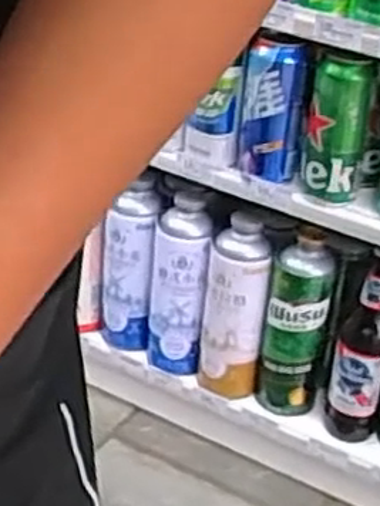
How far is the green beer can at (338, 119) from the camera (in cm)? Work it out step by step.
Edge pixels: (349, 55), (323, 201)
True size ≈ 15.9 cm
Size in pixels = √((349 - 323)² + (201 - 55)²) = 148 px
Focal length ≈ 910 px
Distance from the camera = focal length · true size / size in pixels = 910 · 15.9 / 148 = 97.8 cm
